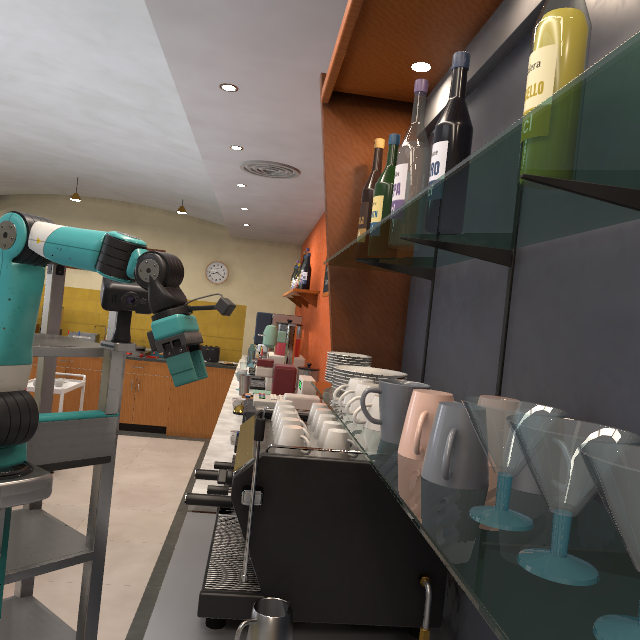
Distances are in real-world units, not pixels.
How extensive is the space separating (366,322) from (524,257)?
0.807 metres

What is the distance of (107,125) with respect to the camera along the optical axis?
12.829 feet

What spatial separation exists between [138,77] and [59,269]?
1532 mm

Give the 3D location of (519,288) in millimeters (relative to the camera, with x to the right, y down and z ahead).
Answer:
(362, -57, 1053)

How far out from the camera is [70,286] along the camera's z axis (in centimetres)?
726.6

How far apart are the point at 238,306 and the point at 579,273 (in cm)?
678.8

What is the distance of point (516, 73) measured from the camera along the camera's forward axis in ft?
3.828

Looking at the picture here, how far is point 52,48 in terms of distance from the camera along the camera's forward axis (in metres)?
2.740

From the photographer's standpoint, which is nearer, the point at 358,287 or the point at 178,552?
the point at 178,552

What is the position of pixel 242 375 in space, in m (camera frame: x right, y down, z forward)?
(-0.527, 0.377, 3.941)

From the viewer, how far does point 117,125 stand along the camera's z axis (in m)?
3.849

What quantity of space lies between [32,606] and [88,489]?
321.0 cm

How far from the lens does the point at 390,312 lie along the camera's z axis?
71.62 inches

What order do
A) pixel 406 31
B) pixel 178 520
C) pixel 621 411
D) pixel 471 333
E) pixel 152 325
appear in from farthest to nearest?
pixel 178 520
pixel 406 31
pixel 471 333
pixel 152 325
pixel 621 411

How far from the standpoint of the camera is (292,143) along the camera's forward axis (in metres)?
3.125

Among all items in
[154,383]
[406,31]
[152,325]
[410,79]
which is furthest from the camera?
[154,383]

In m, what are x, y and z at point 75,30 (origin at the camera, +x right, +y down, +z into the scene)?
(-1.038, -1.230, 2.463)

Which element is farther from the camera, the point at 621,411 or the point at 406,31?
the point at 406,31

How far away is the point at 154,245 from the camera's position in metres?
7.368

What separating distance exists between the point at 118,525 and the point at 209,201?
10.689 feet

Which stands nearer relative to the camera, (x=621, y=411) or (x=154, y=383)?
(x=621, y=411)

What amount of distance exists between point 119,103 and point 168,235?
4114 mm

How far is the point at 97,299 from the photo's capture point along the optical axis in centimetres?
730.3
